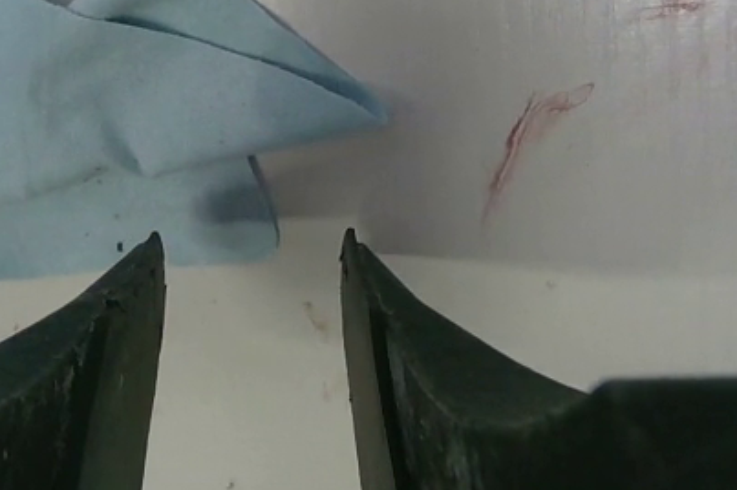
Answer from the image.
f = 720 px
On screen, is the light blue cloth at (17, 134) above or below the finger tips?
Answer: Above
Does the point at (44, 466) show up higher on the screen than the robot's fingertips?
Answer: No
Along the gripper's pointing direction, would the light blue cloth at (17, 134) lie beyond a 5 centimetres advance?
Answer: No
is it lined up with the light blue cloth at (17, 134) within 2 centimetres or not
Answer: No
